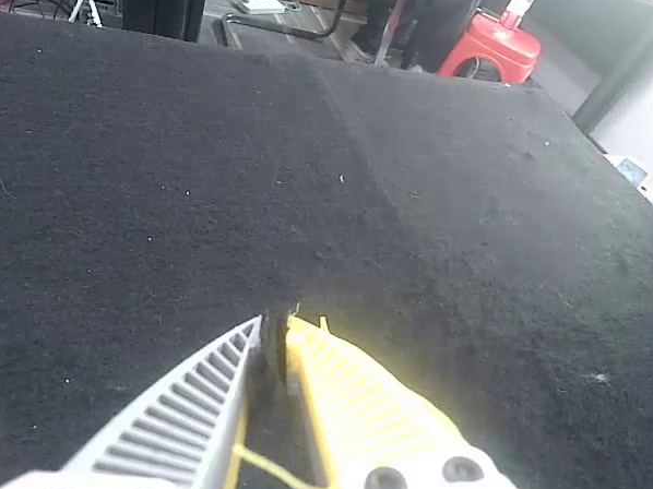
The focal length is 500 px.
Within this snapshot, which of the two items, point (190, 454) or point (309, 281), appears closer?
point (190, 454)

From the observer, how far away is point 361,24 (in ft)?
5.80

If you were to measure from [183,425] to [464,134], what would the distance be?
37.4 centimetres

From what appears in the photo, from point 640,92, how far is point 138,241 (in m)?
1.97

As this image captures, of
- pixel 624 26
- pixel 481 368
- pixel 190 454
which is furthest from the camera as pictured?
pixel 624 26

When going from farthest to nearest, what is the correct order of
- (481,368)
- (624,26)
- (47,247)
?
(624,26) > (481,368) > (47,247)

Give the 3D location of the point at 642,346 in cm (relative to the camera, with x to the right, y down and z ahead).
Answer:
(20.8, 6.7, 33.1)

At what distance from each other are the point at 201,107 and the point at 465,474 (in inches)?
11.29

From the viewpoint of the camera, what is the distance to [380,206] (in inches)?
12.42

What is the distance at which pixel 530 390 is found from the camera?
0.27m

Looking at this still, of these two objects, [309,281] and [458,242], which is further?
[458,242]

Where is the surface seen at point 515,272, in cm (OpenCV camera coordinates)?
(12.5, 1.8, 33.0)

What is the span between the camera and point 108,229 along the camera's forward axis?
0.23 metres

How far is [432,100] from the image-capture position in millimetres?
430

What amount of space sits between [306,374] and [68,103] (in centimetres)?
24.5

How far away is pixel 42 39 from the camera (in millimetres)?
306

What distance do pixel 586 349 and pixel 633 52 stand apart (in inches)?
67.27

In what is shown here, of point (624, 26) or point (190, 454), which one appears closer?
point (190, 454)

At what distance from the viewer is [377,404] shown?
96 mm

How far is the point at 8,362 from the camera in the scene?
0.603 feet

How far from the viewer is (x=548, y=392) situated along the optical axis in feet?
0.91

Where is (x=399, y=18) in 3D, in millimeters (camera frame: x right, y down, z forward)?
(230, -720, 1571)

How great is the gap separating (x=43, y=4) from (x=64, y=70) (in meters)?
1.15
